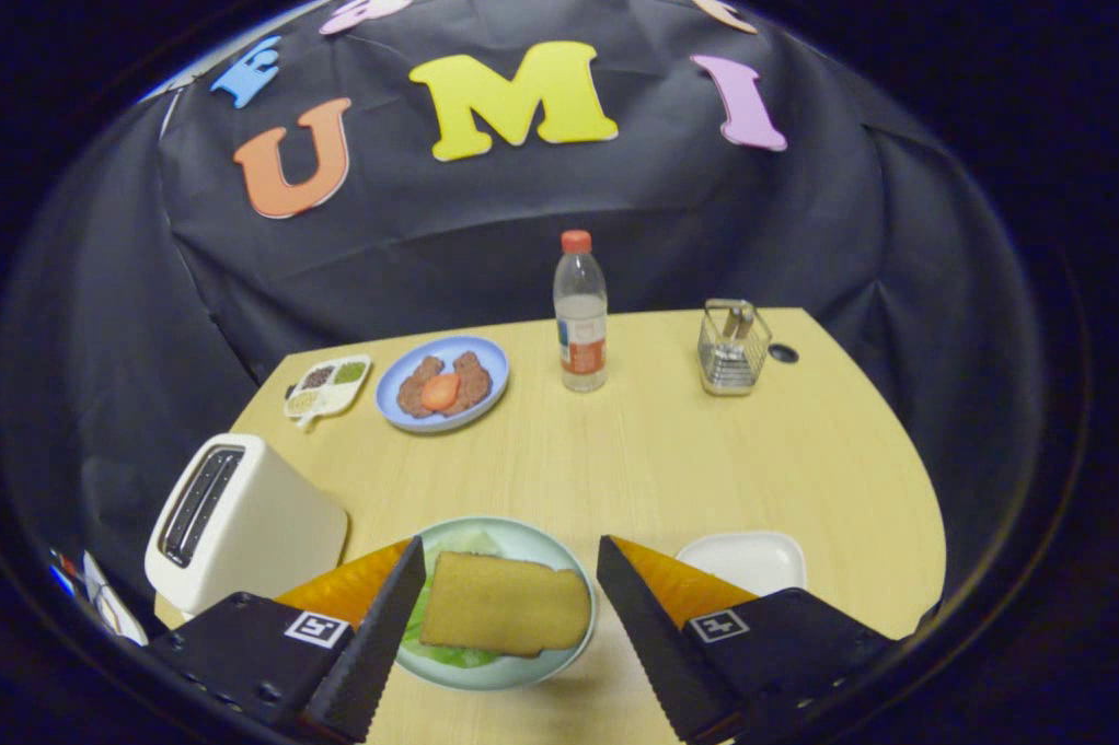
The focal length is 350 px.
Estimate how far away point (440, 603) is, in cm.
24.8
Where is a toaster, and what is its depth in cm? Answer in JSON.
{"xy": [249, 534], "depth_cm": 20.2}
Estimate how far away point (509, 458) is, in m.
0.407
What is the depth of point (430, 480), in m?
0.398
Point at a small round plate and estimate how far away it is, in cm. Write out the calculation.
Location: (453, 345)
Endpoints: (380, 410), (506, 358)
Size in pixels = sqrt((506 - 380)^2 + (410 - 358)^2) = 136 px
Real size: about 21.0 cm
Depth = focal length * real size / size in pixels = 350 * 21.0 / 136 = 54.0 cm
